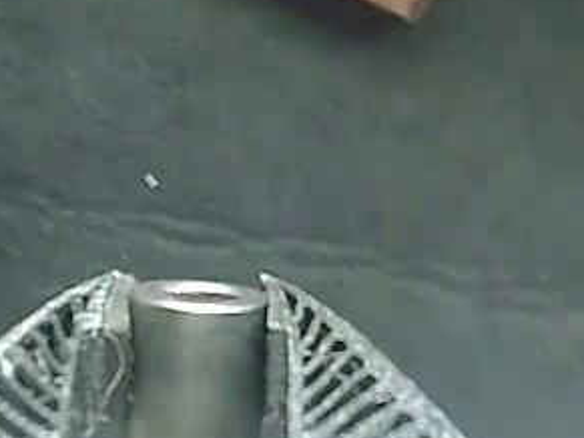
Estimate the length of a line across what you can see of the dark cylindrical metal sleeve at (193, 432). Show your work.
Real size ~ 1.9 cm
Edge pixels: (126, 429), (259, 435)
Size in pixels = sqrt((259 - 126)**2 + (435 - 429)**2) = 133 px
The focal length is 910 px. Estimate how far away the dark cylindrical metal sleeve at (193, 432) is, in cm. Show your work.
Depth = focal length * real size / size in pixels = 910 * 1.9 / 133 = 13.0 cm
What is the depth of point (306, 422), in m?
0.102
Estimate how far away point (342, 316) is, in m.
0.323
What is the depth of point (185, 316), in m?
0.123
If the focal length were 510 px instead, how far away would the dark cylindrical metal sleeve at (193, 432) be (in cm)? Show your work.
Depth = focal length * real size / size in pixels = 510 * 1.9 / 133 = 7.3 cm
